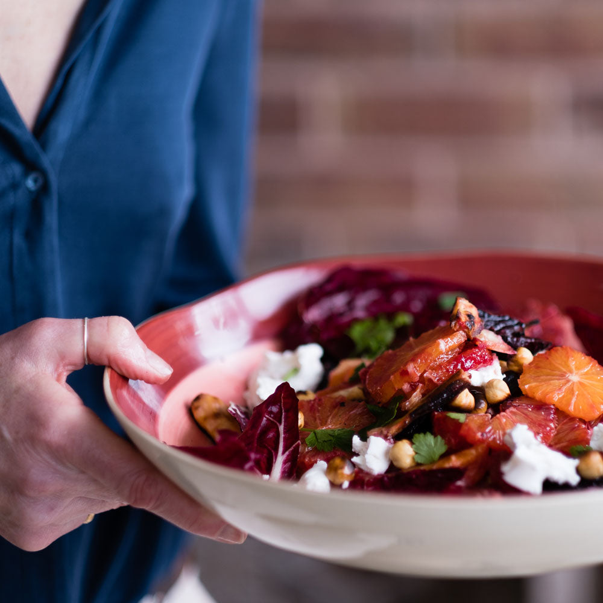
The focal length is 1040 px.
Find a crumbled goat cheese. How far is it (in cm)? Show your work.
Pixel: (286, 371)
Edges: (243, 394), (322, 355)
Span in pixels = √((322 - 243)² + (394 - 355)²) = 88 px
Real span ≈ 4.3 cm
Depth = focal length · real span / span in pixels = 1040 · 4.3 / 88 = 50.8 cm
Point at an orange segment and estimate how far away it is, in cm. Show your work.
Pixel: (412, 362)
Edges: (367, 388), (464, 331)
Span in pixels = √((464 - 367)² + (388 - 331)²) = 113 px
Real span ≈ 4.8 cm
Depth = focal length · real span / span in pixels = 1040 · 4.8 / 113 = 44.2 cm
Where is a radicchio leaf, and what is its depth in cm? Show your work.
Pixel: (371, 302)
Edges: (286, 327), (483, 291)
Span in pixels = √((483 - 286)² + (327 - 291)²) = 200 px
Real span ≈ 11.2 cm
Depth = focal length · real span / span in pixels = 1040 · 11.2 / 200 = 58.2 cm
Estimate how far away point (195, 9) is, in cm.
61.9
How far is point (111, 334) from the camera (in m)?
0.43
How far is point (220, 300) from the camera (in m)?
0.55
